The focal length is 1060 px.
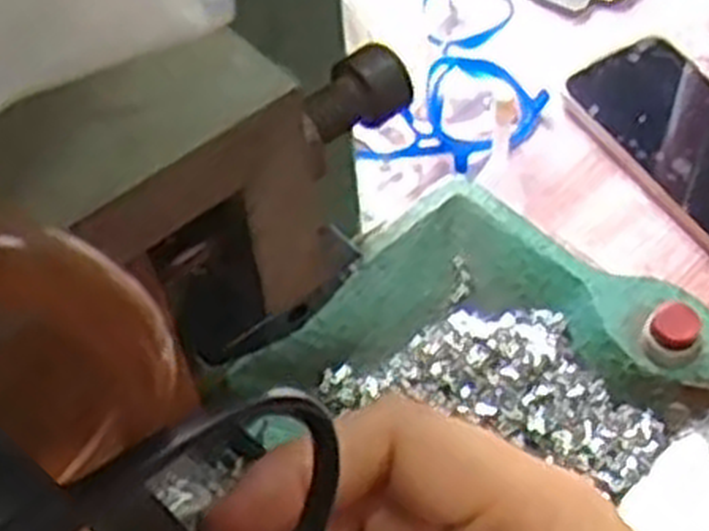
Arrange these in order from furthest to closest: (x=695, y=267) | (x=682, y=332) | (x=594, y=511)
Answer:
1. (x=695, y=267)
2. (x=682, y=332)
3. (x=594, y=511)

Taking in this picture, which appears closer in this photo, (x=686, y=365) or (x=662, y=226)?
(x=686, y=365)

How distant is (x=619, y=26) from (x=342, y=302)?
302mm

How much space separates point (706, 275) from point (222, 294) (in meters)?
0.265

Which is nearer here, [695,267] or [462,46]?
[695,267]

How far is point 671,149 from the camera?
55.0 centimetres

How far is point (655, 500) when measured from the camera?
374 mm

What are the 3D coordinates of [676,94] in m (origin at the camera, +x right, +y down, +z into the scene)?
(0.176, -0.094, 0.568)

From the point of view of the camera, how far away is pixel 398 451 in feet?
0.734

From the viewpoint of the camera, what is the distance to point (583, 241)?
540 mm

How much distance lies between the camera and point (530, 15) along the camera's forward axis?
622mm

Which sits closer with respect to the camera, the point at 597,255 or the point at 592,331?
the point at 592,331

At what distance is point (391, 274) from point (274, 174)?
0.958ft

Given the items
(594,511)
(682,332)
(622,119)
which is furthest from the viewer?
(622,119)

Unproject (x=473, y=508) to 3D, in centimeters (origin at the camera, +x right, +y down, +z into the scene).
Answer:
(2.5, 5.2, 22.0)

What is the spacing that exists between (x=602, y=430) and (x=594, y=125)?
0.221 metres

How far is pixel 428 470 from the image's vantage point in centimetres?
22.2

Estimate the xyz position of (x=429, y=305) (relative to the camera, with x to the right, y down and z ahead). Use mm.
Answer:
(32, 17, 442)

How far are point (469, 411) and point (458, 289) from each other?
2.41 inches

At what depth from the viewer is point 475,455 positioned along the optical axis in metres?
0.223

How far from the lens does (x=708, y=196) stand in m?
0.534

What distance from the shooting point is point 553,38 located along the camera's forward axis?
2.007 ft

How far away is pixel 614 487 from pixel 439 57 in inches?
11.25
